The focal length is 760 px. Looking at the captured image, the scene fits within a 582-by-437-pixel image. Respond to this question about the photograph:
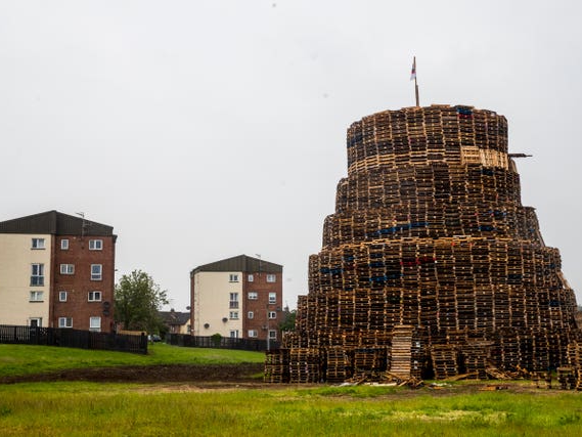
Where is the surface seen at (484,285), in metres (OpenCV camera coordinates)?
(8.75, 3.01, 34.57)

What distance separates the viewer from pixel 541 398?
75.0ft

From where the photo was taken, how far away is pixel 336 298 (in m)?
35.7

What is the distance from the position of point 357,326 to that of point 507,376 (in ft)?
22.5

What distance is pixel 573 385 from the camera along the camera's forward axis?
27074mm

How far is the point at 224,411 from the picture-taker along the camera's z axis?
19.1m

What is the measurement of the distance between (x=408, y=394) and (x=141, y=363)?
28.1m

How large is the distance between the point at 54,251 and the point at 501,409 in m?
52.8

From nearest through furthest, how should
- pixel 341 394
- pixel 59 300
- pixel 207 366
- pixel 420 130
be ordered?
pixel 341 394
pixel 420 130
pixel 207 366
pixel 59 300

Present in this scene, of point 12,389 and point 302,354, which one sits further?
point 302,354

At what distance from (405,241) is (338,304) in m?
4.31

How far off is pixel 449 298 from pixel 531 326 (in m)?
4.11

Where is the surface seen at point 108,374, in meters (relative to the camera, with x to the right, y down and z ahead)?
(-9.15, 7.81, 38.21)

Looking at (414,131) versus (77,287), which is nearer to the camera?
(414,131)

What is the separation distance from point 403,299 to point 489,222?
235 inches

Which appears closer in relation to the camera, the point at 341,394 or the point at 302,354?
the point at 341,394

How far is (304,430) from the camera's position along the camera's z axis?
52.1 ft

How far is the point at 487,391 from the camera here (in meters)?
26.0

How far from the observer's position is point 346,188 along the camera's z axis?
132 ft

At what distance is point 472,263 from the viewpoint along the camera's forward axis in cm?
3466

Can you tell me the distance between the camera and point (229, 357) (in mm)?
61559

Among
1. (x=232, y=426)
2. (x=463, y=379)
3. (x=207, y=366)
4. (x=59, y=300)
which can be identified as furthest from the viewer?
(x=59, y=300)

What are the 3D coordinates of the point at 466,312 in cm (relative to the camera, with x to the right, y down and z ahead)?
(787, 421, 3415)
